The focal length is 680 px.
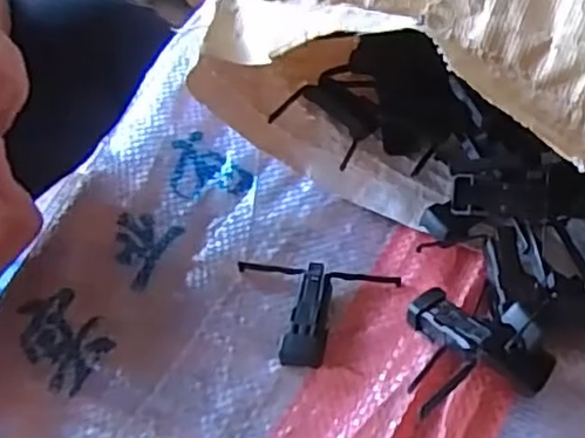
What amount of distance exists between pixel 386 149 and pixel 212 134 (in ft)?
0.351

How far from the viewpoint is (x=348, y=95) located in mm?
396

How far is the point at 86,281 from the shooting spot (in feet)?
1.300

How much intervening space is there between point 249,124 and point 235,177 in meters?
0.037

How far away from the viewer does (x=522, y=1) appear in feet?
0.937

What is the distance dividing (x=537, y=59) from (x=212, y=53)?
16.1cm

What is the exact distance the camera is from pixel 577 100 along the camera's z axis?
28.9cm

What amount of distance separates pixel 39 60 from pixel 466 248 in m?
0.380

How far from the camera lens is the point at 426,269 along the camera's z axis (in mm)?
359

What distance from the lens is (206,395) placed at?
355 millimetres

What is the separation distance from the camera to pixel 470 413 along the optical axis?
1.062 ft

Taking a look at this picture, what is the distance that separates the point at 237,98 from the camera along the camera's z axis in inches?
15.26

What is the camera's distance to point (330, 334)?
1.169 feet

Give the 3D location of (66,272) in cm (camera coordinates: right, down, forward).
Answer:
(-11.3, 2.4, 40.3)

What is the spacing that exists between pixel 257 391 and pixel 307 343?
1.24 inches

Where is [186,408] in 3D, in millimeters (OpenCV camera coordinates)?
(-44, 85, 354)

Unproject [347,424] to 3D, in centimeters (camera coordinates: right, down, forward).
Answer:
(2.8, 9.2, 33.1)

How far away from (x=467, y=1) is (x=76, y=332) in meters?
0.249
